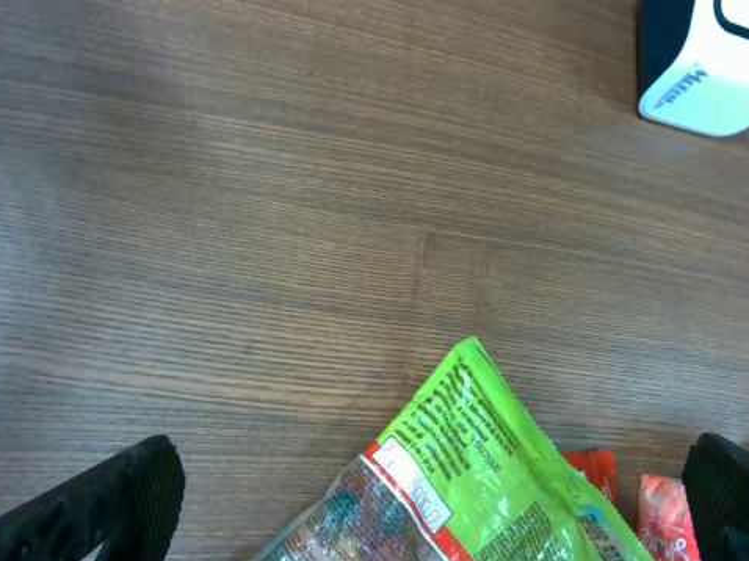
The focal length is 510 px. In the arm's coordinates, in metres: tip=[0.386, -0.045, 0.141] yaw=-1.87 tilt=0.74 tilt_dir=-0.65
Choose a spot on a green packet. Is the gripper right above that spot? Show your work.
Green packet: at (461, 492)
Going straight down, the gripper lands at: (335, 427)
Error right in the image: about 0.054 m
Error up in the image: about -0.027 m
Image right, in the arm's axes = (cos(yaw), sin(yaw)) = (cos(-1.87), sin(-1.87)) = (-0.295, -0.956)
Image up, in the arm's axes = (-sin(yaw), cos(yaw)) = (0.956, -0.295)
Move = error right * image right + error up * image up = 0.054 * (-0.295, -0.956) + (-0.027) * (0.956, -0.295) = (-0.042, -0.044) m
Target = tip + move = (0.386, -0.045) + (-0.042, -0.044) = (0.344, -0.089) m
Distance to move = sqrt((-0.042)^2 + (-0.044)^2) = 0.061 m
Lined up (within 0.02 m)? 0.061 >= 0.02, so no
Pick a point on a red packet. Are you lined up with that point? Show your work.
Red packet: at (663, 519)
Going straight down, the gripper lands at: (335, 427)
Error right in the image: about 0.162 m
Error up in the image: about -0.045 m
Image right, in the arm's axes = (cos(yaw), sin(yaw)) = (cos(-1.87), sin(-1.87)) = (-0.295, -0.956)
Image up, in the arm's axes = (-sin(yaw), cos(yaw)) = (0.956, -0.295)
Move = error right * image right + error up * image up = 0.162 * (-0.295, -0.956) + (-0.045) * (0.956, -0.295) = (-0.091, -0.142) m
Target = tip + move = (0.386, -0.045) + (-0.091, -0.142) = (0.295, -0.187) m
Distance to move = sqrt((-0.091)^2 + (-0.142)^2) = 0.169 m
Lined up (within 0.02 m)? 0.169 >= 0.02, so no
